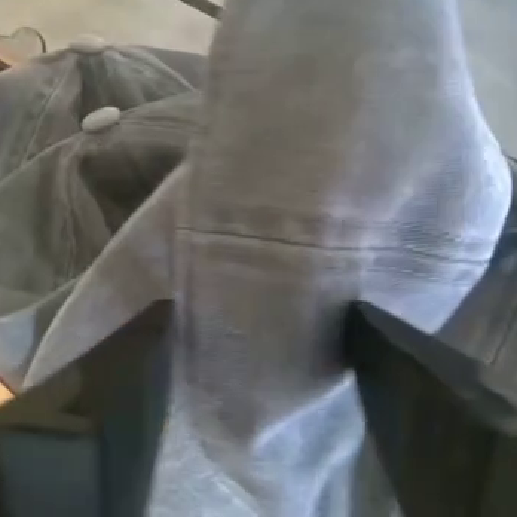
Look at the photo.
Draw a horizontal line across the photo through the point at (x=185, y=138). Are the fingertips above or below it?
below
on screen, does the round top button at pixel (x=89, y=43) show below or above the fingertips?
above
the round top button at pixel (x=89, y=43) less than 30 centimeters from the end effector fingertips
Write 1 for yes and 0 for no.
1
